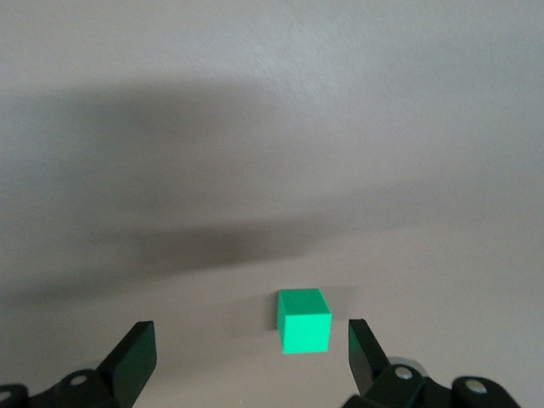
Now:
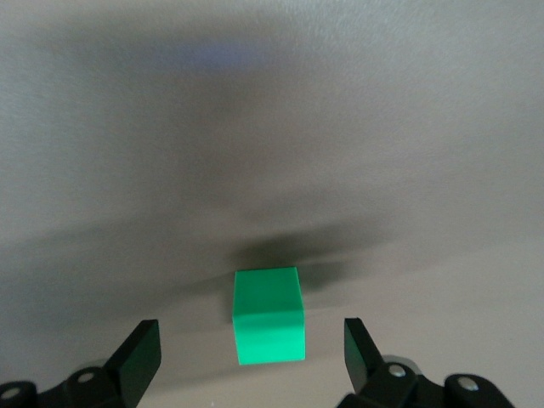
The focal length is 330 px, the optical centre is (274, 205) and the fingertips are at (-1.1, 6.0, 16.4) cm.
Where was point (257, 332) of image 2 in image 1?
[299, 327]
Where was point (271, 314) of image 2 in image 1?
[309, 315]
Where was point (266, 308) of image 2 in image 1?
[305, 311]
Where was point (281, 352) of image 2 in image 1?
[312, 342]
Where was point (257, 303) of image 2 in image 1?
[298, 308]
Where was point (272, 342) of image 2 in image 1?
[307, 334]
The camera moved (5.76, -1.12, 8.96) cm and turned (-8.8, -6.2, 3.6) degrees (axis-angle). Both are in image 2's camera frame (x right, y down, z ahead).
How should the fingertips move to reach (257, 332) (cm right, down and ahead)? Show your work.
Same point in image 1: (299, 327)
Lens distortion: small
Corrected for the turn = (299, 327) rotated by (8.8, 6.2, -3.6) degrees = (339, 271)
Parallax in x = 339 - 257 = 82 px
Pixels from centre = 339 - 274 = 65 px
Depth = (focal length * move right - pixels from centre * move ahead) / parallax = (330 * 5.76 - 65 * 8.96) / 82 = (1900.8 - 582.4) / 82 = 1318.4 / 82 = 16.1 cm
Right of the camera = (x - centre x) * depth / focal length = (257 - 274) * 16.1 / 330 = -0.8 cm
Down from the camera = (y - centre y) * depth / focal length = (332 - 205) * 16.1 / 330 = 6.2 cm
From the fingertips = (right, down, depth) - fingertips = (-0.8, 6.2, 16.1) - (-1.1, 6.0, 16.4) = (0.3, 0.2, -0.3) cm
Between the fingers? yes
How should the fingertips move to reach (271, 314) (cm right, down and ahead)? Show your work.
Same point in image 1: (309, 315)
Lens distortion: small
Corrected for the turn = (309, 315) rotated by (8.8, 6.2, -3.6) degrees = (349, 259)
Parallax in x = 349 - 271 = 78 px
Pixels from centre = 349 - 274 = 75 px
Depth = (focal length * move right - pixels from centre * move ahead) / parallax = (330 * 5.76 - 75 * 8.96) / 78 = (1900.8 - 672) / 78 = 1228.8 / 78 = 15.8 cm
Right of the camera = (x - centre x) * depth / focal length = (271 - 274) * 15.8 / 330 = -0.1 cm
Down from the camera = (y - centre y) * depth / focal length = (314 - 205) * 15.8 / 330 = 5.2 cm
From the fingertips = (right, down, depth) - fingertips = (-0.1, 5.2, 15.8) - (-1.1, 6.0, 16.4) = (1.0, -0.8, -0.6) cm
Between the fingers? yes
